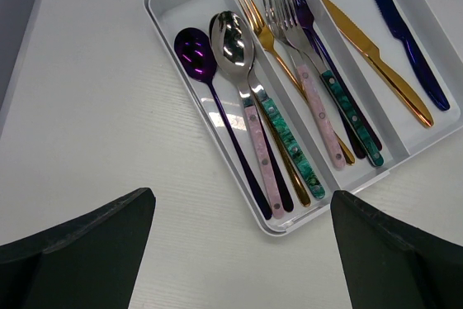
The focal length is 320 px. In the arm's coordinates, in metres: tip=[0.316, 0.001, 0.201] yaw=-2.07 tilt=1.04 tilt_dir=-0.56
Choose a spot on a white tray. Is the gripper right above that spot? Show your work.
White tray: at (181, 6)
Where the gripper would land: (230, 203)
Offset right in the image ≈ -0.057 m
Offset up in the image ≈ 0.209 m
Image right, in the arm's axes = (cos(yaw), sin(yaw)) = (cos(-2.07), sin(-2.07)) = (-0.479, -0.878)
Image up, in the arm's axes = (-sin(yaw), cos(yaw)) = (0.878, -0.479)
Move = offset right * image right + offset up * image up = -0.057 * (-0.479, -0.878) + 0.209 * (0.878, -0.479) = (0.211, -0.050) m
Goal = tip + move = (0.316, 0.001) + (0.211, -0.050) = (0.527, -0.049) m
Distance to move = sqrt(0.211^2 + (-0.050)^2) = 0.217 m
Lined up (within 0.02 m)? 0.217 >= 0.02, so no
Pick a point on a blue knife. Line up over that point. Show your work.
Blue knife: at (402, 26)
Where the gripper would land: (230, 203)
Offset right in the image ≈ 0.191 m
Offset up in the image ≈ 0.200 m
Image right, in the arm's axes = (cos(yaw), sin(yaw)) = (cos(-2.07), sin(-2.07)) = (-0.479, -0.878)
Image up, in the arm's axes = (-sin(yaw), cos(yaw)) = (0.878, -0.479)
Move = offset right * image right + offset up * image up = 0.191 * (-0.479, -0.878) + 0.200 * (0.878, -0.479) = (0.084, -0.263) m
Goal = tip + move = (0.316, 0.001) + (0.084, -0.263) = (0.400, -0.262) m
Distance to move = sqrt(0.084^2 + (-0.263)^2) = 0.276 m
Lined up before moving (within 0.02 m)? 0.276 >= 0.02, so no
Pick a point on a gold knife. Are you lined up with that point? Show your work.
Gold knife: at (373, 55)
Where the gripper would land: (230, 203)
Offset right in the image ≈ 0.155 m
Offset up in the image ≈ 0.164 m
Image right, in the arm's axes = (cos(yaw), sin(yaw)) = (cos(-2.07), sin(-2.07)) = (-0.479, -0.878)
Image up, in the arm's axes = (-sin(yaw), cos(yaw)) = (0.878, -0.479)
Move = offset right * image right + offset up * image up = 0.155 * (-0.479, -0.878) + 0.164 * (0.878, -0.479) = (0.070, -0.215) m
Goal = tip + move = (0.316, 0.001) + (0.070, -0.215) = (0.386, -0.214) m
Distance to move = sqrt(0.070^2 + (-0.215)^2) = 0.226 m
Lined up (within 0.02 m)? 0.226 >= 0.02, so no
